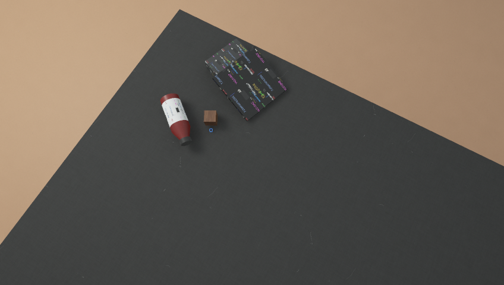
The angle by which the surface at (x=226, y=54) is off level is 0 deg.
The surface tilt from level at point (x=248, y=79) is 15 deg.
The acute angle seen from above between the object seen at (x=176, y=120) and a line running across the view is 67 deg.
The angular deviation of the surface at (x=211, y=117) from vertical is 90 deg.
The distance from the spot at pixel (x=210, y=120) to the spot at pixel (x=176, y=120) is 3 inches.
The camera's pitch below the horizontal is 74 deg.
